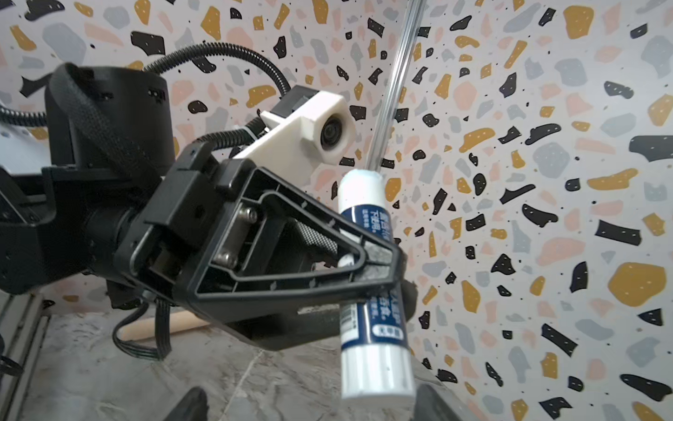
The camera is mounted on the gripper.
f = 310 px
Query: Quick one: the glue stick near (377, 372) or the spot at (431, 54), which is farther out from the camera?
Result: the spot at (431, 54)
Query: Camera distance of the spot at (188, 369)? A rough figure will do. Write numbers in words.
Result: five hundred five millimetres
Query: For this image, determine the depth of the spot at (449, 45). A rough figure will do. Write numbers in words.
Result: seven hundred ninety-one millimetres
